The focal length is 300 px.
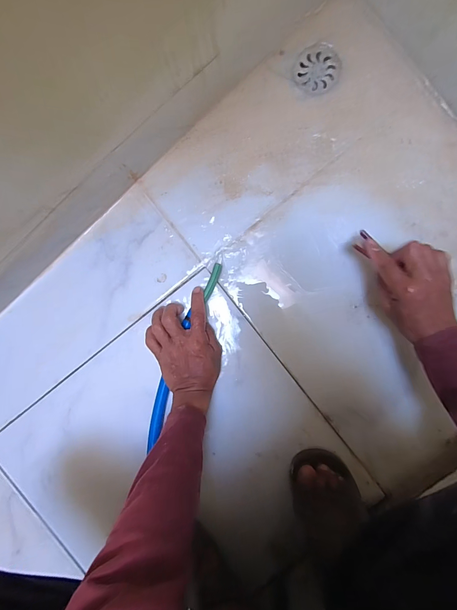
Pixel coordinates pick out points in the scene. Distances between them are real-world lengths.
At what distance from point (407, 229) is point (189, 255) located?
35.1 centimetres

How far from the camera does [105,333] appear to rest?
1.683 feet

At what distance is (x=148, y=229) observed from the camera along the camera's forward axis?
0.502 meters

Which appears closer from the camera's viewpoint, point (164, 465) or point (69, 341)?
point (164, 465)

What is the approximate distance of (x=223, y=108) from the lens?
1.617 feet

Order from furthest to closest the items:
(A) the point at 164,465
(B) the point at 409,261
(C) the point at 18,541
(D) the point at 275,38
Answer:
(C) the point at 18,541 > (D) the point at 275,38 > (B) the point at 409,261 > (A) the point at 164,465

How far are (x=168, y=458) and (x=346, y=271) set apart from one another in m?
0.373

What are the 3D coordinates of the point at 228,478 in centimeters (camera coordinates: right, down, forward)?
(-0.1, 29.2, 51.2)

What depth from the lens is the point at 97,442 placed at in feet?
1.745

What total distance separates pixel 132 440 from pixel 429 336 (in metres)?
0.495

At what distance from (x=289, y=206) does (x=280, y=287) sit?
0.132 metres

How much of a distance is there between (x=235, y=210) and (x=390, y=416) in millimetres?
414

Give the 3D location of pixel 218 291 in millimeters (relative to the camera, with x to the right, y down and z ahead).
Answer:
(-16, -23, 509)

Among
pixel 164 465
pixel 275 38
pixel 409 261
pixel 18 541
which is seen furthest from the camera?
pixel 18 541

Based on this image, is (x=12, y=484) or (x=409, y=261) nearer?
(x=409, y=261)

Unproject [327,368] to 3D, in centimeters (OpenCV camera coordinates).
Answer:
(16.5, 10.6, 50.8)

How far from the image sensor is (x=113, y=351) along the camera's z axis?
518 millimetres

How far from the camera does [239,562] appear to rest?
49.5 centimetres

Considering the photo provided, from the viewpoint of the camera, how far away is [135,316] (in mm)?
516

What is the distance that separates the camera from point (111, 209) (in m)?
0.498

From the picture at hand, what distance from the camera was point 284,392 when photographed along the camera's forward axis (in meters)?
0.509

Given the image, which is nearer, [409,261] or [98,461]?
[409,261]

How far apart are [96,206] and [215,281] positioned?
222 millimetres
